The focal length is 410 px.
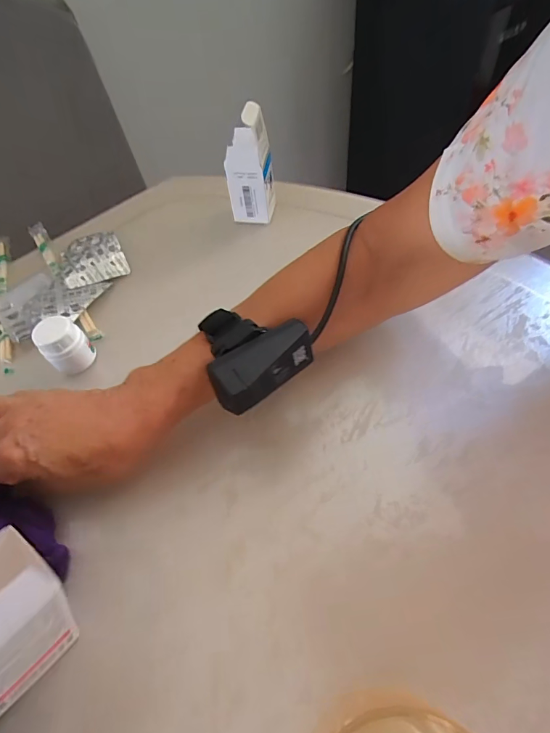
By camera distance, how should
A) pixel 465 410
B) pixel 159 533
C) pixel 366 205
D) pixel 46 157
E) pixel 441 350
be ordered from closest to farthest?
pixel 159 533 → pixel 465 410 → pixel 441 350 → pixel 366 205 → pixel 46 157

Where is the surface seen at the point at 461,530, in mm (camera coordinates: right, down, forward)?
(121, 106, 262)

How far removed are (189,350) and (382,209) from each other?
17.6 centimetres

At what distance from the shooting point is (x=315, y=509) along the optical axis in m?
0.274

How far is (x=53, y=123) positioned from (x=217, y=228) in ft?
1.211

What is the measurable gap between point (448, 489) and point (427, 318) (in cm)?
15.1

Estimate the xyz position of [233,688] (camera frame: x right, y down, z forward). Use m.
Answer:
(-0.024, 0.183, 0.231)

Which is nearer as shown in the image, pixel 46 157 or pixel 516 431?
pixel 516 431

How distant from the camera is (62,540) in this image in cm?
27.5

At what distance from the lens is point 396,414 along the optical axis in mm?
314

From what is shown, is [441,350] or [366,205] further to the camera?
[366,205]

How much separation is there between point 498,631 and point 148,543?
0.715 ft

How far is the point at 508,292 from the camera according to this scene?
0.371 meters

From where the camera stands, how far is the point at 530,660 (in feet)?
0.732

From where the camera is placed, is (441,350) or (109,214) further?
(109,214)

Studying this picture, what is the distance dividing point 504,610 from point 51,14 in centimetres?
72.7

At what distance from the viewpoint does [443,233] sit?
0.253 meters

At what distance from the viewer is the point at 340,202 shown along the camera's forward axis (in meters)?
0.461

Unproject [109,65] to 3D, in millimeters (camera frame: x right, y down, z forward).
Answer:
(-201, -365, 492)

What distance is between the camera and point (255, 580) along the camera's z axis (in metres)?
0.255

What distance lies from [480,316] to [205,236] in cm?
31.0

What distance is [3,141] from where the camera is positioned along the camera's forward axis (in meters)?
0.637

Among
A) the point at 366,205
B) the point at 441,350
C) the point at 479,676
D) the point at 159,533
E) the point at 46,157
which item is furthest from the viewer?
the point at 46,157
